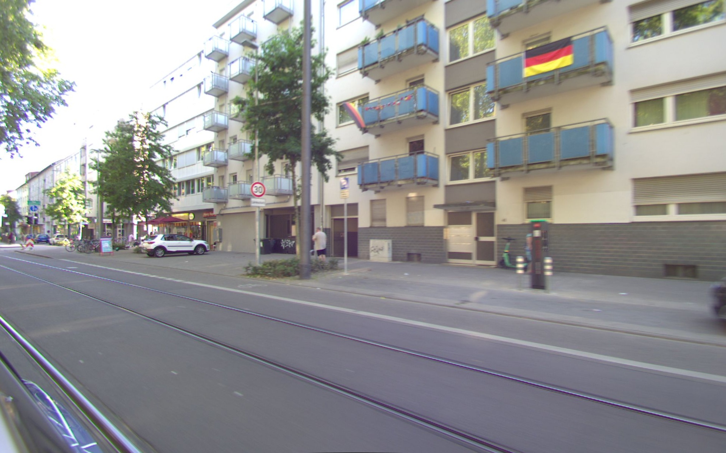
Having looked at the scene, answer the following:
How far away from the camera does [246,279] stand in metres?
13.4

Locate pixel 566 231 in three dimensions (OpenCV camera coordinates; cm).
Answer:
(730, 23, 1319)

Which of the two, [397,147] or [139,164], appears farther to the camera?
[139,164]

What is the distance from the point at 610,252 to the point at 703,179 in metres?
3.10

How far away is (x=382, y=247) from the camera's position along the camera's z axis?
18216 mm

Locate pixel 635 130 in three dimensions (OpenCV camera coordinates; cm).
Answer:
(887, -295, 1204)

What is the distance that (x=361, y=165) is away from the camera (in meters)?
18.2

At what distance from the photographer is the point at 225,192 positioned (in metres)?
28.8

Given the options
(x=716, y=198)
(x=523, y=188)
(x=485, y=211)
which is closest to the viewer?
(x=716, y=198)

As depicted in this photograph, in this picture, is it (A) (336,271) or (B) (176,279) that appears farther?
(A) (336,271)

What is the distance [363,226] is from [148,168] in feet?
62.0

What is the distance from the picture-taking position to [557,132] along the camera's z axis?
40.0ft

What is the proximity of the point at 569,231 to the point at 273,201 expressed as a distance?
57.1ft

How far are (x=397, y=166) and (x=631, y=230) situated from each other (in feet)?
28.8

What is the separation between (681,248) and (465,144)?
798cm

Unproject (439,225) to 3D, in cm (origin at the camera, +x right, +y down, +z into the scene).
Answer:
(362, 0, 1658)

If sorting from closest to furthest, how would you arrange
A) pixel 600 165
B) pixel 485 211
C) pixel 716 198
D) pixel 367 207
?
pixel 716 198
pixel 600 165
pixel 485 211
pixel 367 207

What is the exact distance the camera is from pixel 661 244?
11432 millimetres

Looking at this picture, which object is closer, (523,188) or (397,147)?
(523,188)

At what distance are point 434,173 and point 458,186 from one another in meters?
1.17

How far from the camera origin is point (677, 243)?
1119 cm

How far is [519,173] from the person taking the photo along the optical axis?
544 inches

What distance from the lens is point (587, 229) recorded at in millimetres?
12781
